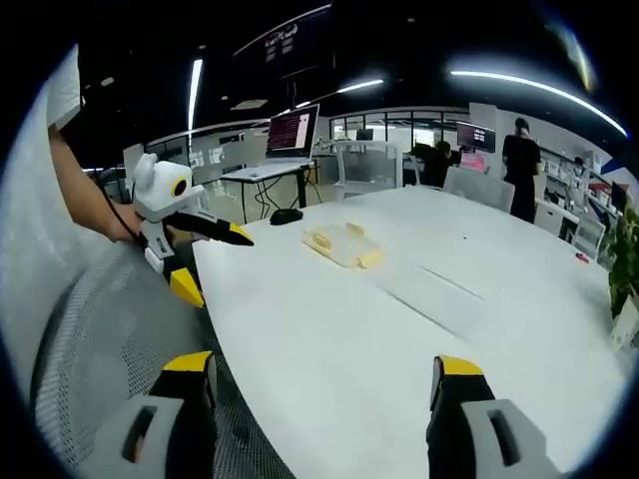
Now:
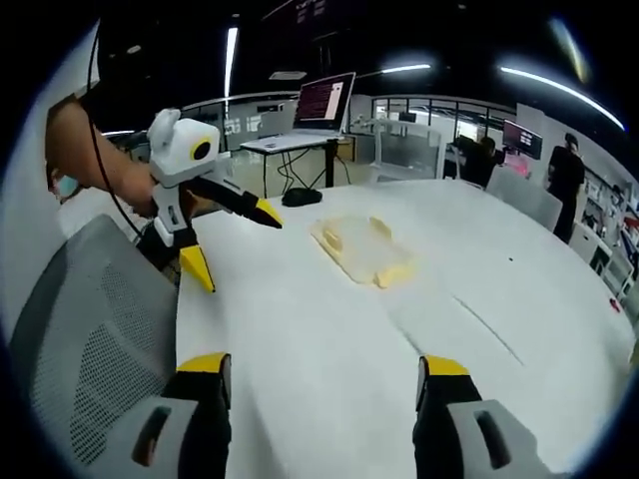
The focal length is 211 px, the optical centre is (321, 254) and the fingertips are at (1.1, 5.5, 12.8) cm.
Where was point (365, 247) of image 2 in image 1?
[347, 244]
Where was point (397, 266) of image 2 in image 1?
[372, 253]
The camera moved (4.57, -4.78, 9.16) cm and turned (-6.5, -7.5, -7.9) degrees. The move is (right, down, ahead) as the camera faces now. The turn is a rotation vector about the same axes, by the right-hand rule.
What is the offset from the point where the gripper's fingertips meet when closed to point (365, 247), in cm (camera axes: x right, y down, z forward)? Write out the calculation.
Same point in image 1: (347, 244)
Lens distortion: small
With the camera's turn undone = (347, 244) rotated by (6.5, 7.5, 7.9) degrees = (379, 225)
Disparity in y = 225 − 247 = -22 px
Pixels from centre = 225 − 254 = -29 px
Depth = (focal length × move down − pixels from centre × move ahead) / disparity = (211 × (-4.78) − (-29) × 9.16) / (-22) = (-1008.58 − (-265.64)) / (-22) = -742.94 / (-22) = 33.8 cm
Right of the camera ≈ 7.3 cm
Down from the camera ≈ -1.0 cm
Offset = (right, down, depth) − fingertips = (7.3, -1.0, 33.8) − (1.1, 5.5, 12.8) = (6.2, -6.5, 21.0) cm
If I closed now, would that point be between the fingertips? no
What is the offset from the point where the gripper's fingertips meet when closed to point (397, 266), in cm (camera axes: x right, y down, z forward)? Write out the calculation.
Same point in image 1: (372, 253)
Lens distortion: small
With the camera's turn undone = (372, 253) rotated by (6.5, 7.5, 7.9) degrees = (404, 238)
Disparity in y = 238 − 266 = -28 px
Pixels from centre = 238 − 254 = -16 px
Depth = (focal length × move down − pixels from centre × move ahead) / disparity = (211 × (-4.78) − (-16) × 9.16) / (-28) = (-1008.58 − (-146.56)) / (-28) = -862.02 / (-28) = 30.8 cm
Right of the camera ≈ 11.6 cm
Down from the camera ≈ 1.9 cm
Offset = (right, down, depth) − fingertips = (11.6, 1.9, 30.8) − (1.1, 5.5, 12.8) = (10.5, -3.6, 18.0) cm
If I closed now, would that point be between the fingertips? no
